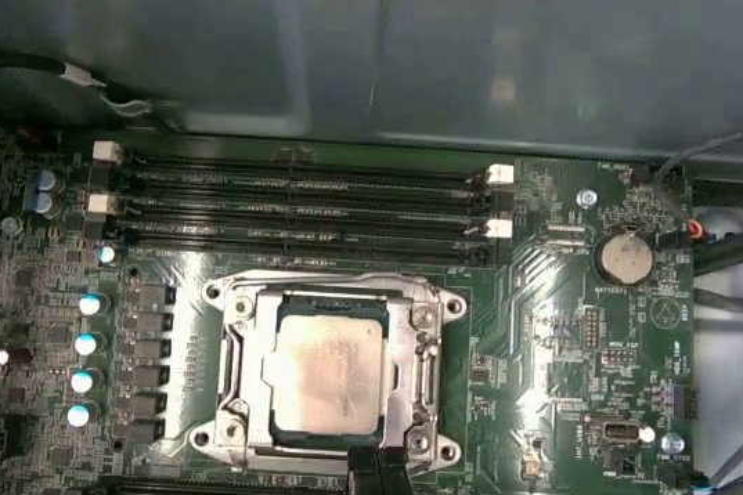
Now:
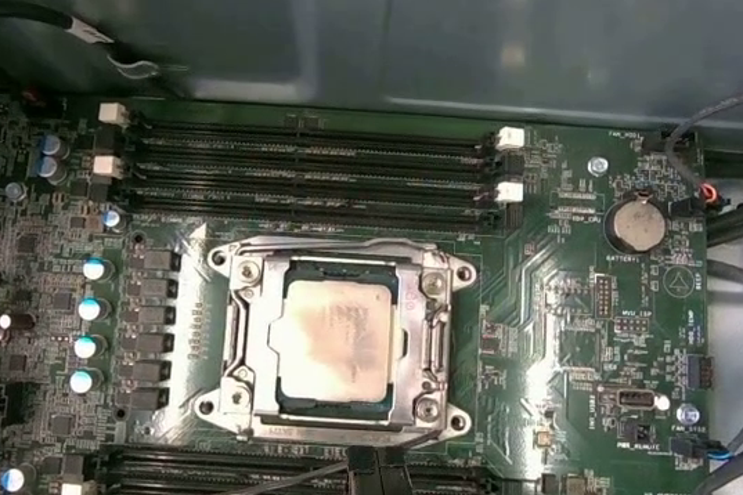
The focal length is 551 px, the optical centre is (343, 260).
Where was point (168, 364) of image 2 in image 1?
[163, 396]
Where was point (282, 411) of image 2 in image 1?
[276, 443]
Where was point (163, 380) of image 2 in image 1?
[160, 413]
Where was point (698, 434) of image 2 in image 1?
[682, 463]
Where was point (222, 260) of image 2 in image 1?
[216, 294]
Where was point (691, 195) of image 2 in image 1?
[678, 227]
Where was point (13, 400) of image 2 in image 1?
[12, 432]
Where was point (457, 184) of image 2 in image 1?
[447, 217]
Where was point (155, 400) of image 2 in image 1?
[152, 432]
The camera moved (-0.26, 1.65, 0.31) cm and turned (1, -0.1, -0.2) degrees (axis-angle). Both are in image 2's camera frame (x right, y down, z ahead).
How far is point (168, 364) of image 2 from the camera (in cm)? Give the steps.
Same point in image 1: (163, 396)
Lens distortion: small
Without the rotation = (163, 396) rotated by (-1, 0.1, 0.2) degrees = (163, 406)
Disparity in y = 406 - 364 = 42 px
Pixels from centre = 406 - 260 = 146 px
Depth = (focal length * move down - pixels from centre * move ahead) / disparity = (551 * 1.65 - 146 * 0.31) / 42 = (909.15 - 45.26) / 42 = 863.89 / 42 = 20.6 cm
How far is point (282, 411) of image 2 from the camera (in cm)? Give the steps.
Same point in image 1: (276, 443)
Lens distortion: small
Without the rotation = (276, 443) rotated by (-1, 0.1, 0.2) degrees = (276, 453)
Disparity in y = 453 - 411 = 42 px
Pixels from centre = 453 - 260 = 193 px
Depth = (focal length * move down - pixels from centre * move ahead) / disparity = (551 * 1.65 - 193 * 0.31) / 42 = (909.15 - 59.83) / 42 = 849.32 / 42 = 20.2 cm
